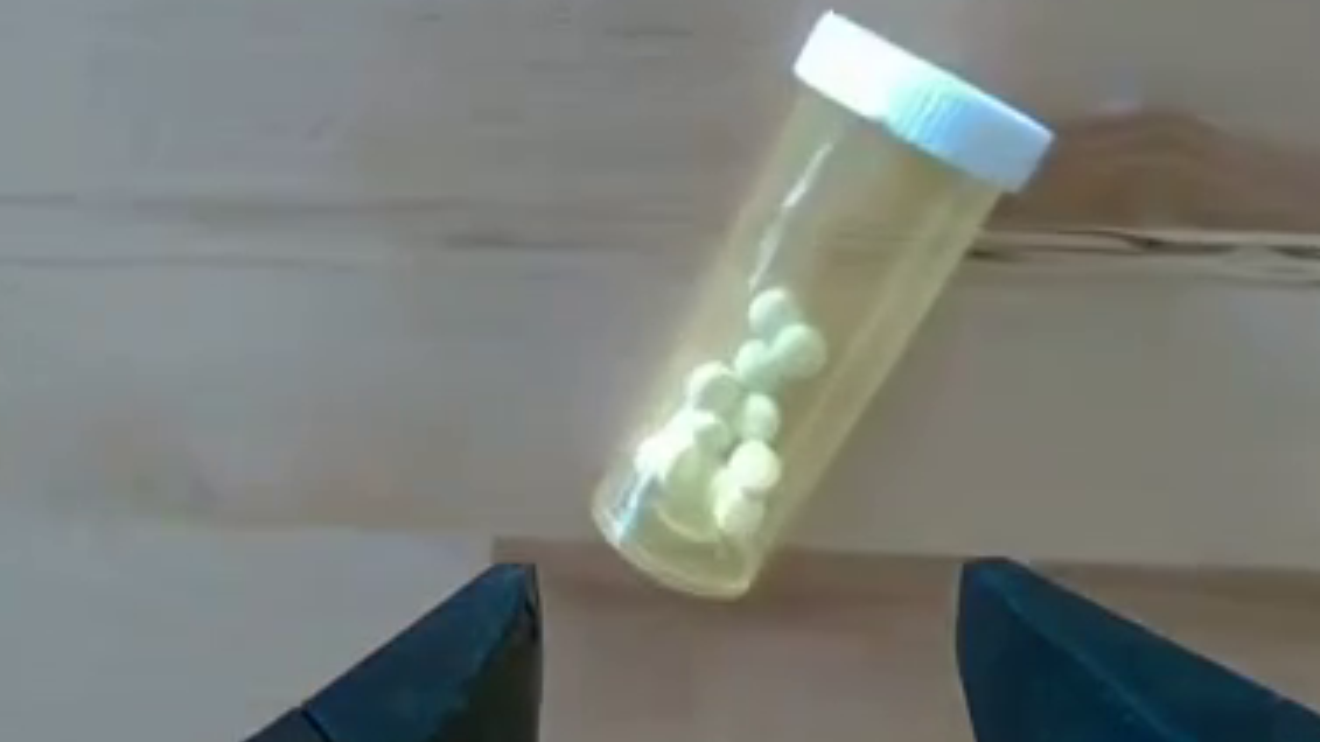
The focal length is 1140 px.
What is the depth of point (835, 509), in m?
0.148
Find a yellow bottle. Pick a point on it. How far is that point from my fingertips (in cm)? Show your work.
Where the fingertips would meet: pixel (771, 603), depth: about 10.9 cm
Yellow bottle: pixel (803, 320), depth: about 13.9 cm
Ahead = object depth - fingertip depth = 13.9 - 10.9 = 3.0 cm
Right of the fingertips: about 0.7 cm
Down from the fingertips: about -3.0 cm
Distance = sqrt(ahead^2 + right^2 + down^2) = sqrt(3.0^2 + 0.7^2 + (-3.0)^2) = 4.3 cm
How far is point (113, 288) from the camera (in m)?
0.143
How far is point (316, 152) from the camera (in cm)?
13.6
